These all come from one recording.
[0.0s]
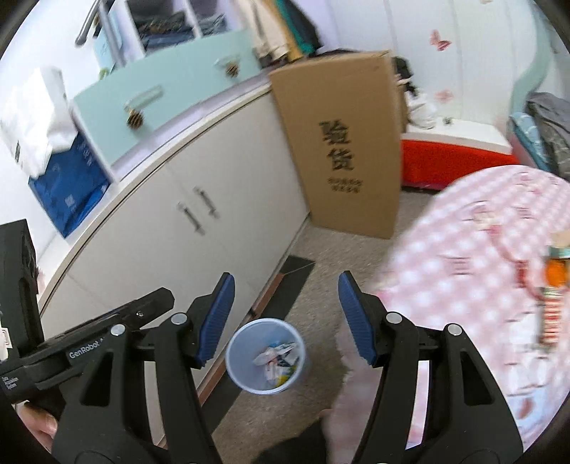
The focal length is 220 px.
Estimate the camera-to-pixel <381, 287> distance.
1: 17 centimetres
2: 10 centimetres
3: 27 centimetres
1
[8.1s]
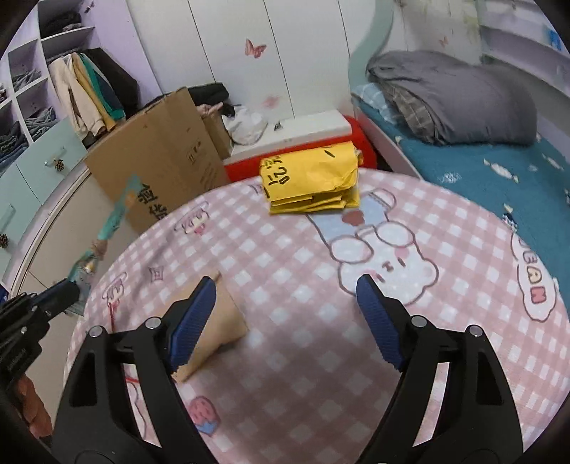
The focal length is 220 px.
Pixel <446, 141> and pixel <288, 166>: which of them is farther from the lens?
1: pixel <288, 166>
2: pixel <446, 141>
2
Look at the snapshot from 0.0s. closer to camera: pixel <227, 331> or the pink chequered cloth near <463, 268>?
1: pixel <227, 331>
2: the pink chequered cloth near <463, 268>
2
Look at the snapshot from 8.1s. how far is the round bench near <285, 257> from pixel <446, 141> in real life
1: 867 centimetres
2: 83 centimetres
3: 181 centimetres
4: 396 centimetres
2
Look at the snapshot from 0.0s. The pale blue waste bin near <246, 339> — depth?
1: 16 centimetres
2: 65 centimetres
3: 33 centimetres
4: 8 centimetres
2
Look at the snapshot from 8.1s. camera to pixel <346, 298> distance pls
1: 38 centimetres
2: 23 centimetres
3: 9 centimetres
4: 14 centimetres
4
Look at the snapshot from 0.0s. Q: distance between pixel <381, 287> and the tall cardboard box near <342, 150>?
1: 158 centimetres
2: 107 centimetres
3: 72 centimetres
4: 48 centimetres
3
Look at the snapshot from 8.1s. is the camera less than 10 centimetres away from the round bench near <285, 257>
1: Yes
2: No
2
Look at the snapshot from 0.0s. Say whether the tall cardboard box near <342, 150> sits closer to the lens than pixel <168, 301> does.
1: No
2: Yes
1
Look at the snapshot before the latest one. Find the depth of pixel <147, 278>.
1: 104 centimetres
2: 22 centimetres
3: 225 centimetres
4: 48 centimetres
4
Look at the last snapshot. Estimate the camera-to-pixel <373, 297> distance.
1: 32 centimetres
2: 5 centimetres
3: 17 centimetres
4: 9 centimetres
4
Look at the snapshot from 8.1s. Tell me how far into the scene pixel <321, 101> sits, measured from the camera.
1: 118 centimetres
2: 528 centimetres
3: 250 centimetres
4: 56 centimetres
1
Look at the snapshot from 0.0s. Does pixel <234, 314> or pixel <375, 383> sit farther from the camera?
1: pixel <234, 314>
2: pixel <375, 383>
1
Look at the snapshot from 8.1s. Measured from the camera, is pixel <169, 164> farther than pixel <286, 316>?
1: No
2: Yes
2
